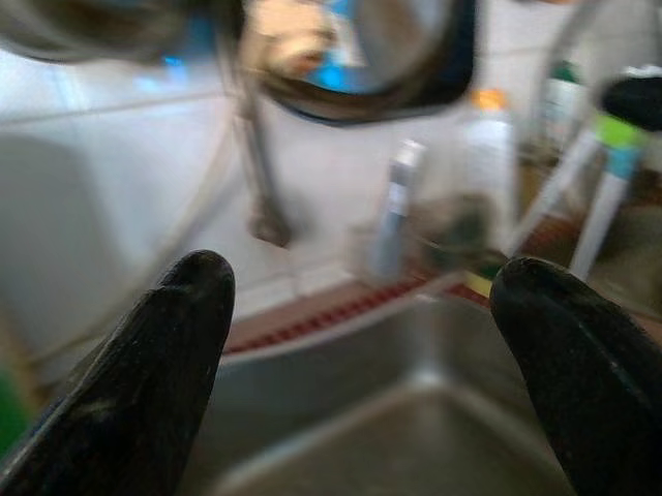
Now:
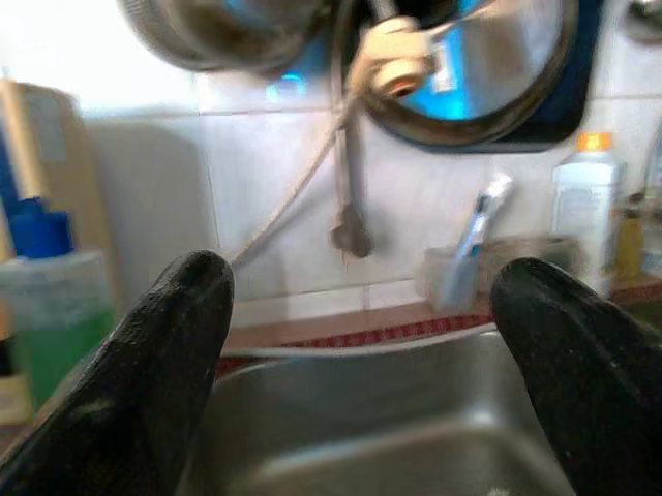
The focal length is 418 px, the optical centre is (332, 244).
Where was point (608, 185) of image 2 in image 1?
[504, 139]
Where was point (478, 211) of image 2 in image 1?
[392, 181]
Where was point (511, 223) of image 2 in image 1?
[424, 188]
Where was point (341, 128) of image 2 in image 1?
[242, 113]
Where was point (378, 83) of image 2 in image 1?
[275, 60]
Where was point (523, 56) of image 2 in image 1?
[415, 19]
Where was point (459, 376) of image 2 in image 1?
[400, 345]
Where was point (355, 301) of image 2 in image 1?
[285, 290]
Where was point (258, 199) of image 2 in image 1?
[161, 203]
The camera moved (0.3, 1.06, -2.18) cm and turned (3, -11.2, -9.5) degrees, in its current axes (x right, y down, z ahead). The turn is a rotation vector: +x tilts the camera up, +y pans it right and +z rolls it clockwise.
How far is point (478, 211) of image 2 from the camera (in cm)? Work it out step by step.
In image 1: (392, 181)
Lens distortion: small
Without the rotation = (392, 181) rotated by (-3, 11.2, 9.5) degrees = (486, 219)
Shift in x = 486 − 478 = 8 px, too small to triangulate
Estimated depth ≈ 50.0 cm
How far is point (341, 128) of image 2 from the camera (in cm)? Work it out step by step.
In image 1: (242, 113)
Lens distortion: small
Without the rotation = (242, 113) rotated by (-3, 11.2, 9.5) degrees = (346, 133)
Shift in x = 346 − 341 = 5 px, too small to triangulate
Estimated depth ≈ 49.3 cm
